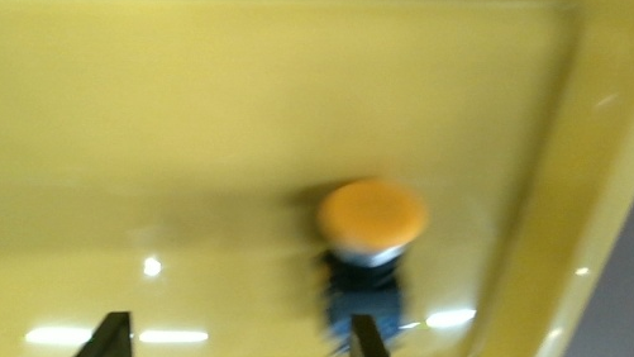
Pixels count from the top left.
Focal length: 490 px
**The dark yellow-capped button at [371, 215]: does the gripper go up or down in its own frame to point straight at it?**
up

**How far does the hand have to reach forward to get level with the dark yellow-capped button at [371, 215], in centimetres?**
3.5 centimetres

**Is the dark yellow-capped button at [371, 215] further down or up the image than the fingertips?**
up

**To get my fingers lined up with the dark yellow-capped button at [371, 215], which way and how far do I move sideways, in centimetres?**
right by 4.8 centimetres

